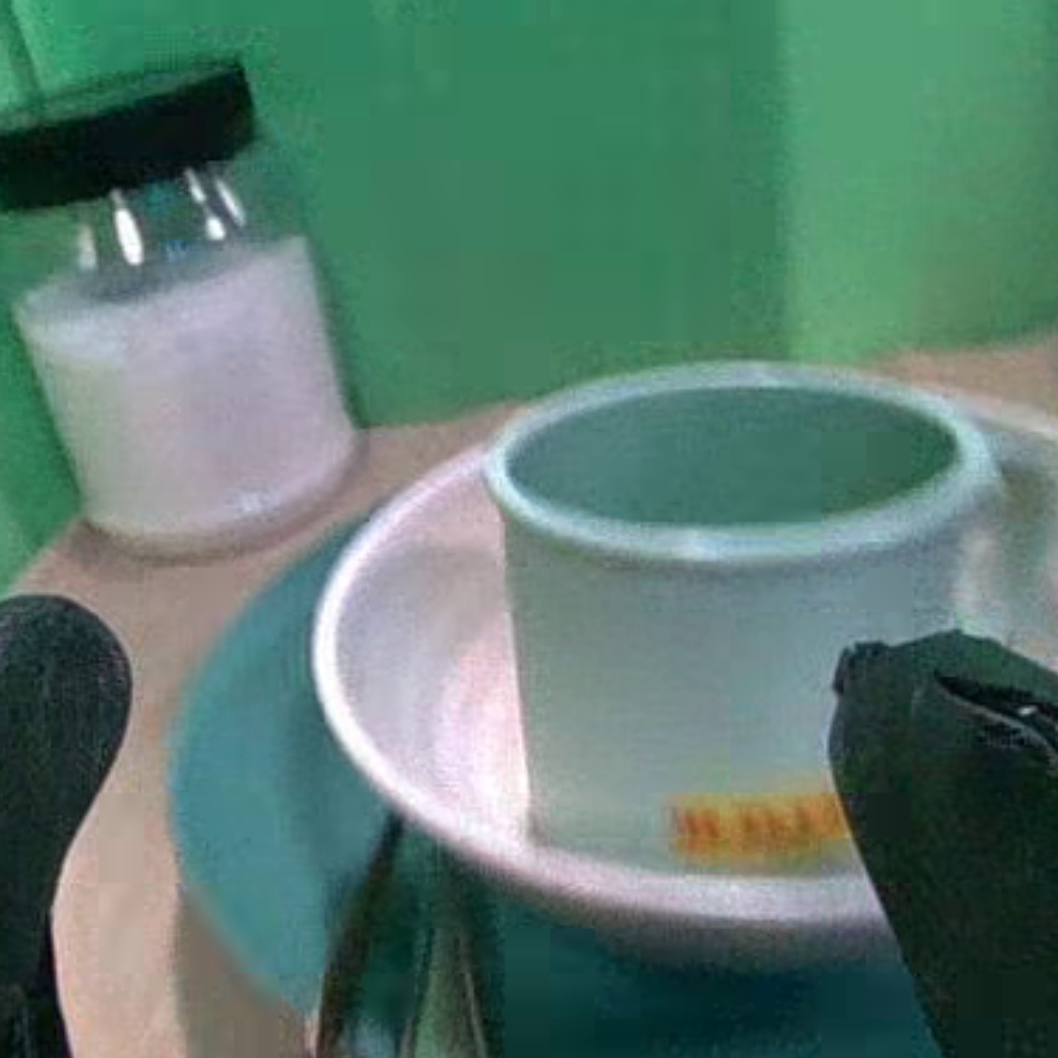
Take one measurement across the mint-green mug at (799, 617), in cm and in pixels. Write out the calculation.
Physical size ≈ 7.5 cm
Edge pixels: (512, 617), (957, 617)
Size in pixels = 957 - 512 = 445 px
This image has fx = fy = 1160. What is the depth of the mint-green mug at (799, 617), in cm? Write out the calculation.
Depth = focal length * physical size / size in pixels = 1160 * 7.5 / 445 = 19.6 cm
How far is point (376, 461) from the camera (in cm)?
45.2
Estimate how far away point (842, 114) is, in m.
0.394
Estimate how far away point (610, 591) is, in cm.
18.1
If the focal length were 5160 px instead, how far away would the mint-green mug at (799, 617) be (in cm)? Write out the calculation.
Depth = focal length * physical size / size in pixels = 5160 * 7.5 / 445 = 87.0 cm
